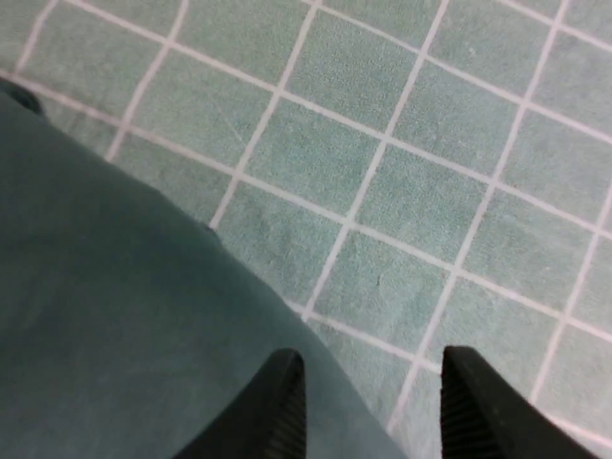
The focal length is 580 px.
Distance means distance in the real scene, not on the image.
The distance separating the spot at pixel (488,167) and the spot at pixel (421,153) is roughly 2.9 cm.
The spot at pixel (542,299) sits 22.7 cm from the camera.
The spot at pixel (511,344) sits 22.5 cm from the camera.
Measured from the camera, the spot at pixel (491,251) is 23.0 cm away.
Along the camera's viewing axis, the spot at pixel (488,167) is 23.5 cm out.
